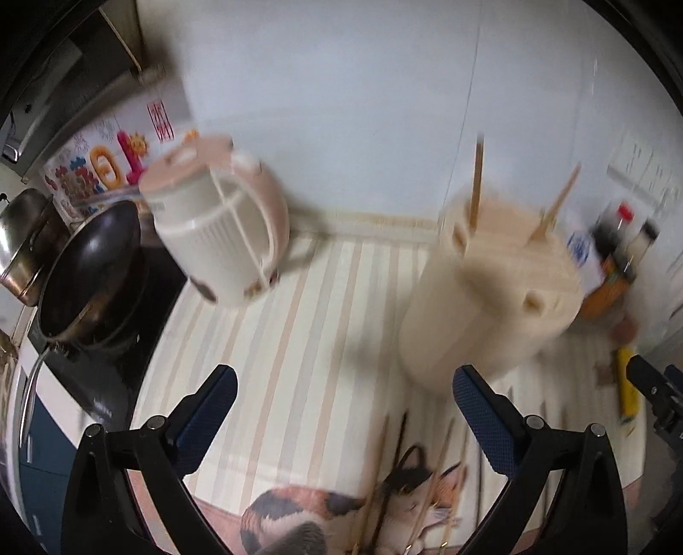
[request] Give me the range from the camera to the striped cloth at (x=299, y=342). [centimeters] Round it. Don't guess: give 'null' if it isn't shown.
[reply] 36 centimetres
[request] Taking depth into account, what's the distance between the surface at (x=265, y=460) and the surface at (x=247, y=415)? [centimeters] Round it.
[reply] 7 centimetres
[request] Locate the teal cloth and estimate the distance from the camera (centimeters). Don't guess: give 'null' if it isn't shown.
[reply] null
